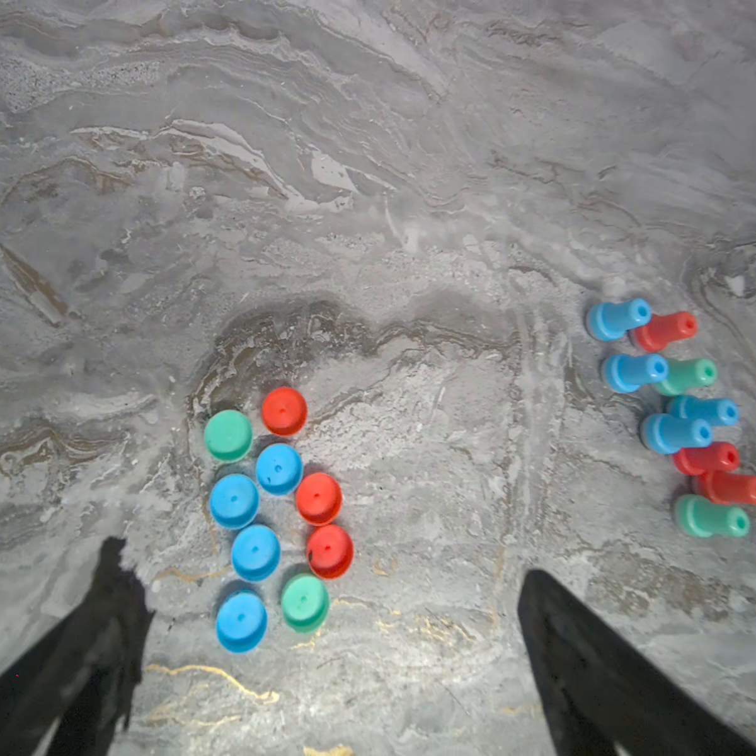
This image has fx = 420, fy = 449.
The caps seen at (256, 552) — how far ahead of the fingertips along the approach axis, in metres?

Approximately 0.10 m

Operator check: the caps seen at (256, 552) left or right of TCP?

Left

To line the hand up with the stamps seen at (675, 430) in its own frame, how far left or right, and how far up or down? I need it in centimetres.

23 cm to the right, 8 cm down

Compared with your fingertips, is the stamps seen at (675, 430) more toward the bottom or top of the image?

Top

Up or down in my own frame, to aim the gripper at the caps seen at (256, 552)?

Down

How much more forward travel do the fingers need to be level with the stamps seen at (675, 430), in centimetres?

Approximately 17 cm

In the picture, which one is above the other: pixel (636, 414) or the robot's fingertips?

Pixel (636, 414)

